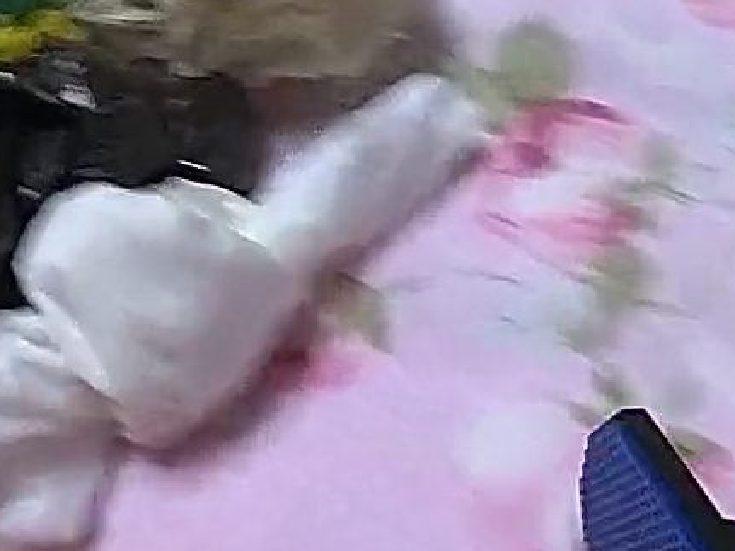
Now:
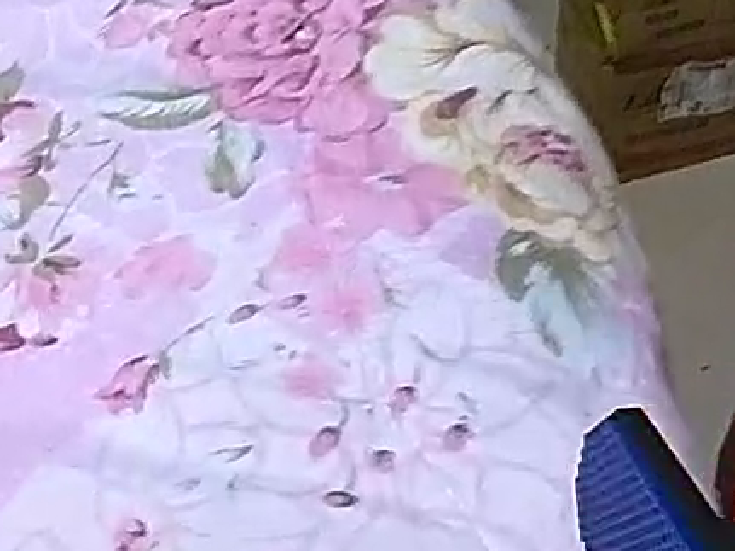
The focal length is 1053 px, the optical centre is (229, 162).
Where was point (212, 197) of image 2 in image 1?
out of view
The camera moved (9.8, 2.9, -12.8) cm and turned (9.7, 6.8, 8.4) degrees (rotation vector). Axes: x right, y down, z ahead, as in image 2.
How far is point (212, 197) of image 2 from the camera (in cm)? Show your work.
Match in image 1: out of view, so can't triangulate
Depth ~ 26.2 cm
